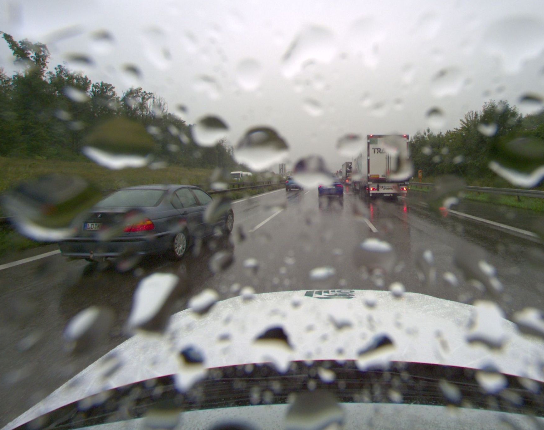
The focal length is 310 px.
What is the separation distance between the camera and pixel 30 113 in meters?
59.4

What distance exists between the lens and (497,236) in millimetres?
6628

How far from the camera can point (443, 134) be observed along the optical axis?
3455 cm

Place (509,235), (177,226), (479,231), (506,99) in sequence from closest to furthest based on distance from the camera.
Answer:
(177,226) → (509,235) → (479,231) → (506,99)

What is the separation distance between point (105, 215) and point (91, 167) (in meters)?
54.6

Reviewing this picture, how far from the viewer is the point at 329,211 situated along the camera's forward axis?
20102mm

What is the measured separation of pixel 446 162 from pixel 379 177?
17.3 metres

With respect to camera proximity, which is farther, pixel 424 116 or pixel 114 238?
pixel 424 116

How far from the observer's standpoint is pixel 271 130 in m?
52.2

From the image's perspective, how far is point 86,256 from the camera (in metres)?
5.24

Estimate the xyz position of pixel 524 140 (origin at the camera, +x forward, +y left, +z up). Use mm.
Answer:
(16481, -16079, 4514)

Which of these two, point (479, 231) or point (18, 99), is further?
point (18, 99)

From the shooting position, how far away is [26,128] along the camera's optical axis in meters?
60.9

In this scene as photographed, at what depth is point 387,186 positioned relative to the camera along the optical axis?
17928mm

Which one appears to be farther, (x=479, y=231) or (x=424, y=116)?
(x=424, y=116)

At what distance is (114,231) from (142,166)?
68.7 meters

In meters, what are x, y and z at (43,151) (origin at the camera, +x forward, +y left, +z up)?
(57.78, 37.20, 11.05)

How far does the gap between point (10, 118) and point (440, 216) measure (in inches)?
2429

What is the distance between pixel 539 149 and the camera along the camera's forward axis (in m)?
15.8

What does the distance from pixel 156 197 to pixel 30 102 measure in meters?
69.4

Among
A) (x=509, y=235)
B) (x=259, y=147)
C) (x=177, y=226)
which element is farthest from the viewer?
(x=259, y=147)

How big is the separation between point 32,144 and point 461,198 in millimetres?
64842

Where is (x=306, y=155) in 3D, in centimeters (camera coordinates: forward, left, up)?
(5250, -632, 1042)
